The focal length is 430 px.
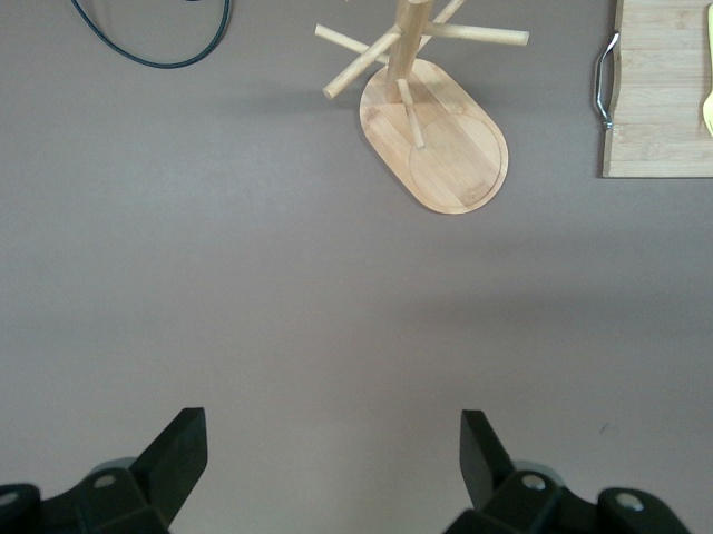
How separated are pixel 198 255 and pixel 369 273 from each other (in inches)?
9.27

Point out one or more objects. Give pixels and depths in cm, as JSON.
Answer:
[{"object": "rack", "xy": [447, 146], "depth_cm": 55.5}]

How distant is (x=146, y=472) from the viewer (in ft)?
0.375

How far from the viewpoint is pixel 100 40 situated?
0.550 m

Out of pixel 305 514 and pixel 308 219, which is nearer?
pixel 308 219

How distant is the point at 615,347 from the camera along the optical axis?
60.4cm

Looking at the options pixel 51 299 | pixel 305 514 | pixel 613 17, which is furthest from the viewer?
pixel 305 514

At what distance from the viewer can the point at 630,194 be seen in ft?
1.873

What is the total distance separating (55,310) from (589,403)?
77.5 centimetres

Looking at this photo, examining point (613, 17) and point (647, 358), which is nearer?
point (613, 17)

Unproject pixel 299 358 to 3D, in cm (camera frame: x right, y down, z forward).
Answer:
(-8.6, 12.4, 61.3)

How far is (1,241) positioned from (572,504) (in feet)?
2.428

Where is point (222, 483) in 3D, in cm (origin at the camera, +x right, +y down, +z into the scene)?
(-20.8, 31.9, 64.6)

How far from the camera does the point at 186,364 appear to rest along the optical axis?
61.7 cm

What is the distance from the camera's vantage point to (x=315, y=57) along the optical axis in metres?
0.550

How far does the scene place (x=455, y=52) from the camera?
548 mm

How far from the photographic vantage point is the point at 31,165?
0.576m

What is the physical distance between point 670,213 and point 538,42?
0.286 meters
